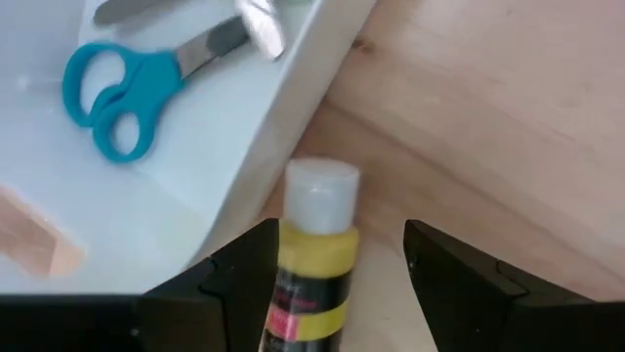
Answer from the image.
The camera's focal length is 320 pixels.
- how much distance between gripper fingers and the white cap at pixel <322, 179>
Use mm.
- It measures 20 millimetres.
